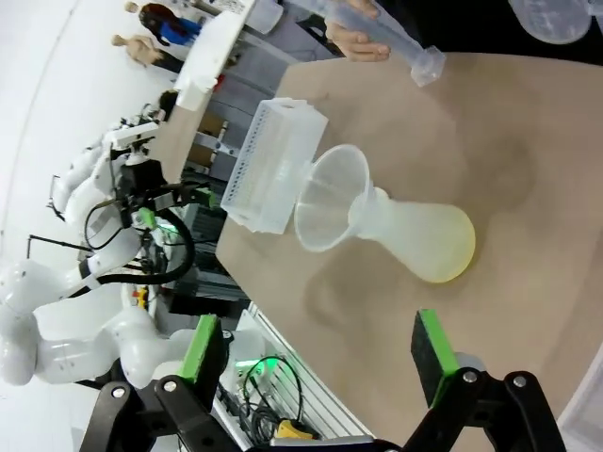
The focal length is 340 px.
point (11, 204) distance from lens (feet): 10.1
far object point (453, 159) vs point (423, 433): point (453, 159)
point (166, 75) depth (from camera) (feet): 12.6
point (453, 159) / point (269, 13) distance (feet): 11.0
nearer item, point (385, 188) vs point (269, 13): point (385, 188)
